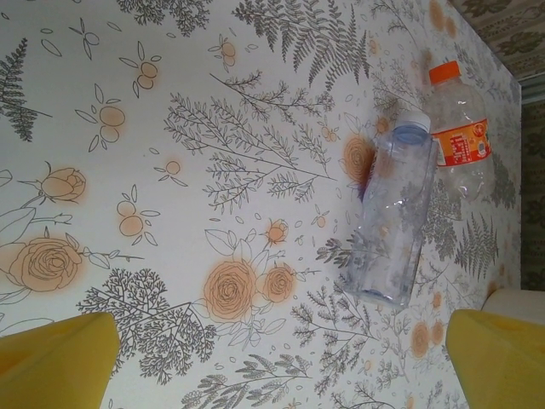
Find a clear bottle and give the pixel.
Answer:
(396, 221)

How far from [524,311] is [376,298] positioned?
321 mm

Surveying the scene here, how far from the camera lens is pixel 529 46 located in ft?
1.910

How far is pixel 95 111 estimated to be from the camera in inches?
6.95

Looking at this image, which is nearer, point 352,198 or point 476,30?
point 352,198

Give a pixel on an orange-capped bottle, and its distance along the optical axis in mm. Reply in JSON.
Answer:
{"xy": [456, 127], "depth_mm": 365}

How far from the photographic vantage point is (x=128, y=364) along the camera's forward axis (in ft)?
0.595

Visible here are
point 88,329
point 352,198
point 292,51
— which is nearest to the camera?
point 88,329

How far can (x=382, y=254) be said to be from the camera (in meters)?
0.265

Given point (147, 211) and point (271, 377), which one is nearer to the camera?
point (147, 211)

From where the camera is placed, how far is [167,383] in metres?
0.194

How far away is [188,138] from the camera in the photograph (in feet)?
0.686

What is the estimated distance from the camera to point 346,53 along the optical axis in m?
0.310

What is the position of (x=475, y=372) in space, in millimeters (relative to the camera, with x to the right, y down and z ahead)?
(50, 42, 82)

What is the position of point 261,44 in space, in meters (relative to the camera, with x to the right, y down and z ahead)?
(-0.011, -0.120, 0.248)

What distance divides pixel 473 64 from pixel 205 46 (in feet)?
1.498

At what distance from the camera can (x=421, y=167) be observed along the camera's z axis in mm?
290

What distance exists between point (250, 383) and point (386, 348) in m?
0.164

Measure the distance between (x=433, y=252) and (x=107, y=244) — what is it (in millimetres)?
357
